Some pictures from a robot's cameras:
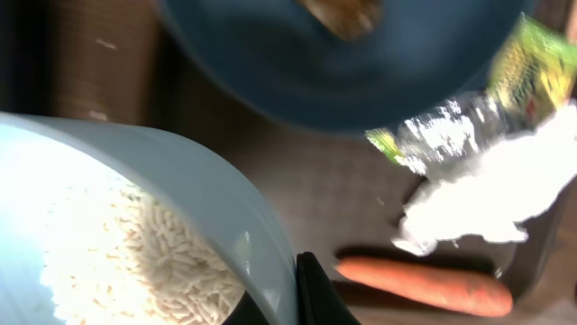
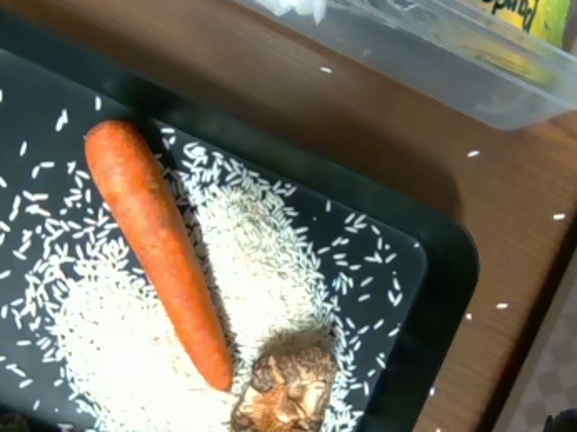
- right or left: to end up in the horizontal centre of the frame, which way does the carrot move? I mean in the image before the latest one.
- Left
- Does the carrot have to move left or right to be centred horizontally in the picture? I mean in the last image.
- Right
